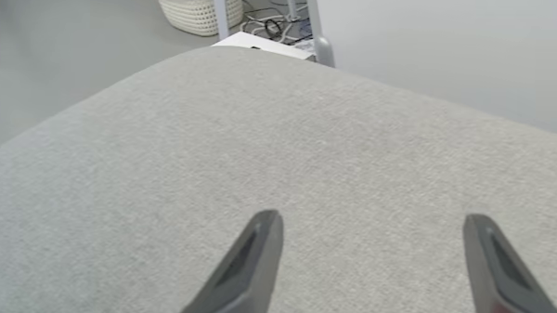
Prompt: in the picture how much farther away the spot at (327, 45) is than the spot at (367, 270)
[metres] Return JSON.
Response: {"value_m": 0.616}

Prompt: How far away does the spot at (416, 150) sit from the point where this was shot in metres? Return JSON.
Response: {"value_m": 0.399}

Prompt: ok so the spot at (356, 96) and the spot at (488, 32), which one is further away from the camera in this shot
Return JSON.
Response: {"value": "spot at (488, 32)"}

